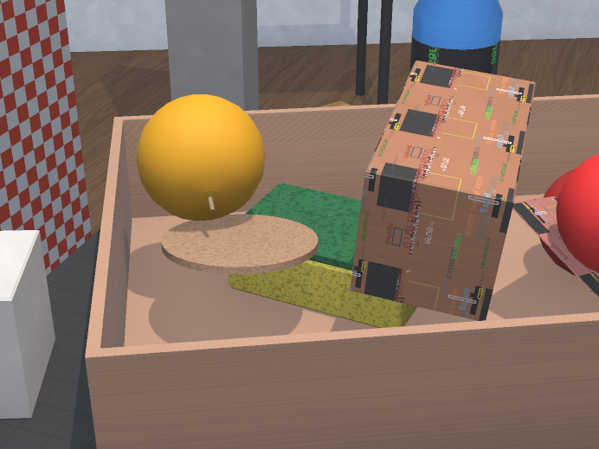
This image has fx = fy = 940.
Question: If I'm looking through this camera, how far away is point <330, 257> in cm?
Answer: Approx. 52.0 cm.

Question: Estimate depth: the coaster at <240, 244>. Report lengths in cm.
Answer: Approx. 50.5 cm.

Question: How far back from the lens is the box at <442, 190> in cm?
Answer: Approx. 43.3 cm.

Question: which one closer to camera, point <220, 338> or point <507, 442>?
Answer: Point <507, 442>.

Question: Quick one: point <156, 348> nearer the lens than point <304, 143>?
Answer: Yes.

